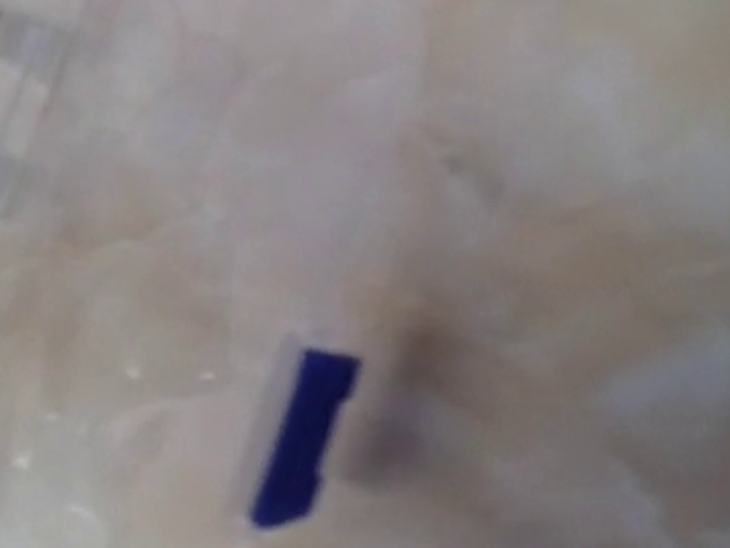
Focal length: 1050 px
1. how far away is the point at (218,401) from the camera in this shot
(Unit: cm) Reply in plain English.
The distance between the lens and the point at (218,401) is 16.8 cm.
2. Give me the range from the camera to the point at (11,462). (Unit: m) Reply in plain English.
Relative to the camera, the point at (11,462) sits at a depth of 0.173 m.
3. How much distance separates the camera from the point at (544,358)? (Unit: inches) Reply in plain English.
The z-distance from the camera to the point at (544,358) is 6.3 in.
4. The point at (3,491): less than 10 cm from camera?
no
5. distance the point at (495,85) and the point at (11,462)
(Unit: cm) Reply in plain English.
Between the point at (495,85) and the point at (11,462), the distance is 10.4 cm.
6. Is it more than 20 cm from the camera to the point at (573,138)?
no
